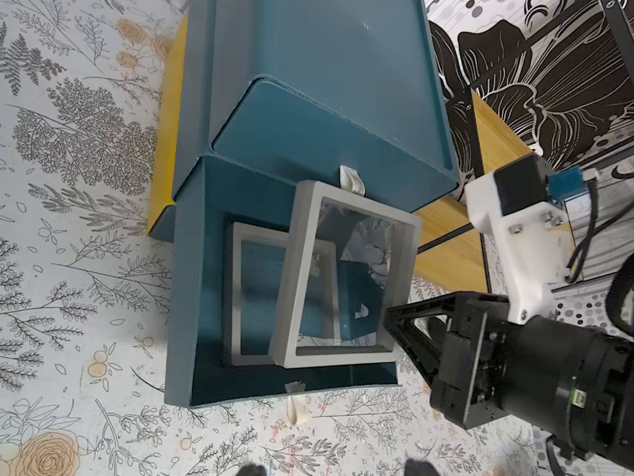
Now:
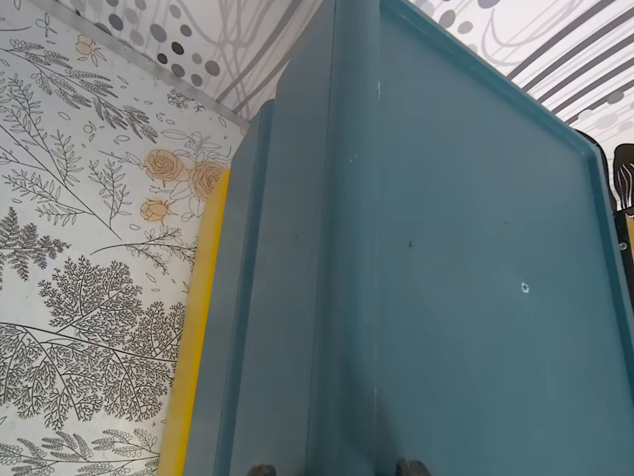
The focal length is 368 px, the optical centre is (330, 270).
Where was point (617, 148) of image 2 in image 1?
[459, 36]
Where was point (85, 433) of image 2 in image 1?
[91, 192]
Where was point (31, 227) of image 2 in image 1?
[36, 50]
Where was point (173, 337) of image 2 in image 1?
[149, 147]
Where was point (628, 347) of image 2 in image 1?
[434, 88]
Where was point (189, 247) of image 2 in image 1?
[156, 91]
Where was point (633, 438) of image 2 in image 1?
[435, 125]
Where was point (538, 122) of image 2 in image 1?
out of view
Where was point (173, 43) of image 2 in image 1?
out of view
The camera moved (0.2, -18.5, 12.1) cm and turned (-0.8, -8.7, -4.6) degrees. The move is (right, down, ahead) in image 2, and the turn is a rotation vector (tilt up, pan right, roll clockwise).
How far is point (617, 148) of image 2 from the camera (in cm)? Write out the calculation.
Match in image 1: (459, 36)
Lens distortion: small, but non-square pixels can throw off triangulation
Estimated depth ≈ 35.8 cm
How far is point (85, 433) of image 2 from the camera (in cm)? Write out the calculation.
Match in image 1: (91, 192)
Lens distortion: small, but non-square pixels can throw off triangulation
Estimated depth ≈ 23.8 cm
